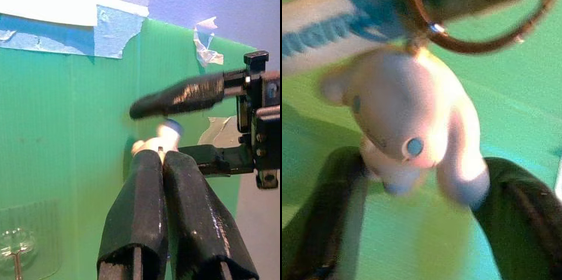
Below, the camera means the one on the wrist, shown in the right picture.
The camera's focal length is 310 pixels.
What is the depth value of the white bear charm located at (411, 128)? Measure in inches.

I'd estimate 2.9 in.

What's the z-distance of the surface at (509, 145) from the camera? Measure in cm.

Maybe 14.3 cm.

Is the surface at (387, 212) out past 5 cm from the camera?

yes

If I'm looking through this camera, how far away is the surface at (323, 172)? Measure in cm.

Its depth is about 8.3 cm.

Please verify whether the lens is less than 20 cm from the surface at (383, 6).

yes

